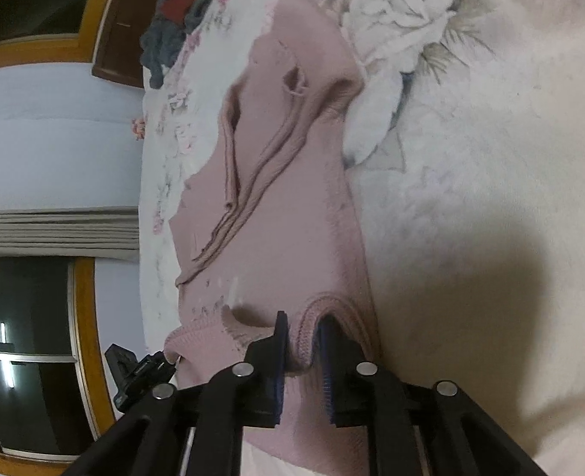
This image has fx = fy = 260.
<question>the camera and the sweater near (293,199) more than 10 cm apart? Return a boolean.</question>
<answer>True</answer>
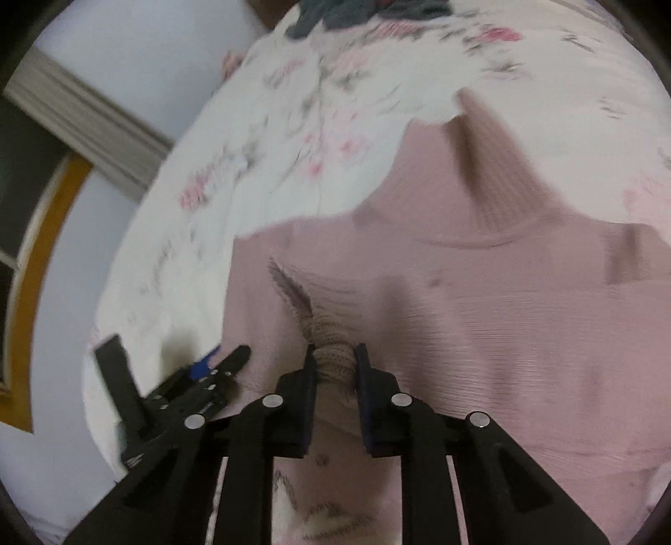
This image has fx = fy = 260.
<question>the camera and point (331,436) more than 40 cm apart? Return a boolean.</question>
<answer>False</answer>
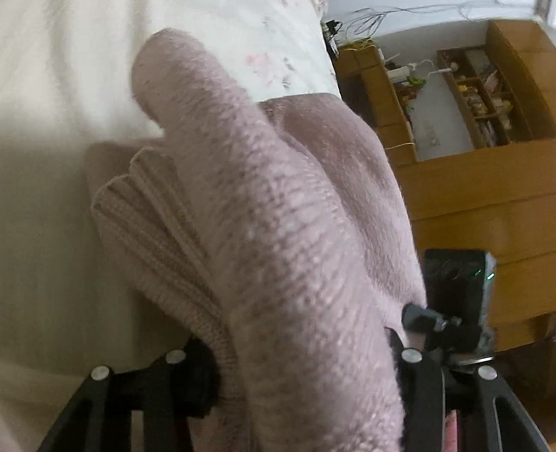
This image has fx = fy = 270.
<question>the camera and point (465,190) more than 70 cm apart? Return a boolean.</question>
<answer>True</answer>
